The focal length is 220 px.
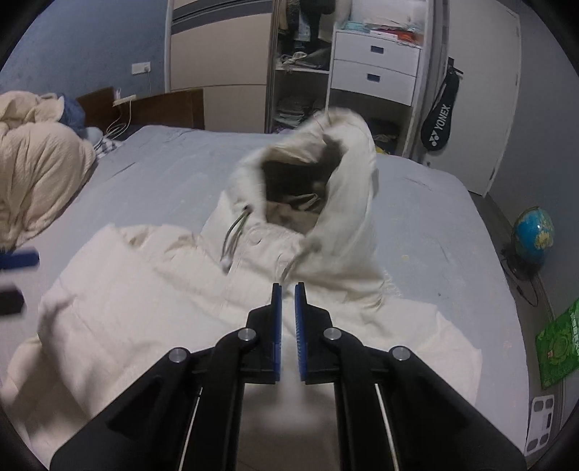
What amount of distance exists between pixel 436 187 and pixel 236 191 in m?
0.580

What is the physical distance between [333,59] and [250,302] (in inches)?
53.02

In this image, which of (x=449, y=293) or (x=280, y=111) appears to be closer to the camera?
(x=449, y=293)

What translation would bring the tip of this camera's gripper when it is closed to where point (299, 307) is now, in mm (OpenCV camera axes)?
(4, -3, -27)

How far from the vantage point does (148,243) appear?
292mm

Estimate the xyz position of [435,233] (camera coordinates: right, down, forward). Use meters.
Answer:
(0.306, -0.005, 0.394)

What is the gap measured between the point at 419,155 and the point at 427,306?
166.7 centimetres

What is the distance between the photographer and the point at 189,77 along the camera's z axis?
1.204 m

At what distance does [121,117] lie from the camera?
0.946 m

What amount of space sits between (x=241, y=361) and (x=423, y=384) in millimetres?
62

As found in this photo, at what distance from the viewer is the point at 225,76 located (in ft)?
3.739

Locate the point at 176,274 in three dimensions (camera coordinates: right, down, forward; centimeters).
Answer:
(-14.2, 4.9, 25.4)

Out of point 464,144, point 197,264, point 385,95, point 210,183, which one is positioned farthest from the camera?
point 464,144

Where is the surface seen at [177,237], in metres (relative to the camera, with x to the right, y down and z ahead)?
(-0.162, 0.003, 0.297)

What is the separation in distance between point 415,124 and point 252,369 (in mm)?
1339

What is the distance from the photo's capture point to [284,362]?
16.4 cm

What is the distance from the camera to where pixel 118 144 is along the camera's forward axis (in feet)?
2.672

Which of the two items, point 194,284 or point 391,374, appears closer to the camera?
point 391,374

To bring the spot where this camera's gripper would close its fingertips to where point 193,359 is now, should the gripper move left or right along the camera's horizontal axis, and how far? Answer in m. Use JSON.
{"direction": "left", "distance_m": 0.035}

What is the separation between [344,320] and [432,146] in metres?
1.714

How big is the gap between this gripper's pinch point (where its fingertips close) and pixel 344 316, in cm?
11.6

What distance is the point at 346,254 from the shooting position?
0.697 ft

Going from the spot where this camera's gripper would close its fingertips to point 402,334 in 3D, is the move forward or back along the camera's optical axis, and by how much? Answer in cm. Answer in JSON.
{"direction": "forward", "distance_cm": 6.9}

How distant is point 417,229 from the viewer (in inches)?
15.71

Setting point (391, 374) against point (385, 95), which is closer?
point (391, 374)

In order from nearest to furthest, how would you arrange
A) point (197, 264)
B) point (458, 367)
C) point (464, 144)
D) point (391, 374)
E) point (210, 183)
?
point (391, 374)
point (458, 367)
point (197, 264)
point (210, 183)
point (464, 144)

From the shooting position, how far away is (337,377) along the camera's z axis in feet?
0.202
